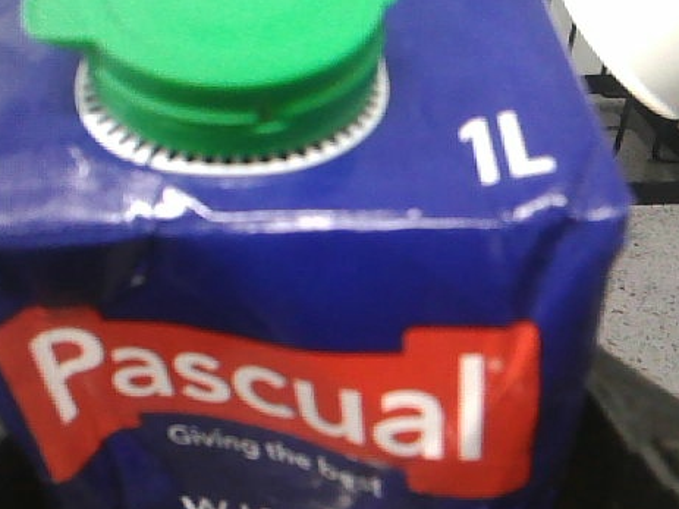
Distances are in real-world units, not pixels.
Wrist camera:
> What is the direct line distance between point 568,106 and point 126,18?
Roughly 0.042 m.
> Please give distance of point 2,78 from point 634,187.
Roughly 0.380 m.
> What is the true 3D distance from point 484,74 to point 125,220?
Roughly 0.037 m.
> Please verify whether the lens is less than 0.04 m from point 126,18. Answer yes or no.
No.
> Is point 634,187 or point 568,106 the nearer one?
Point 568,106.
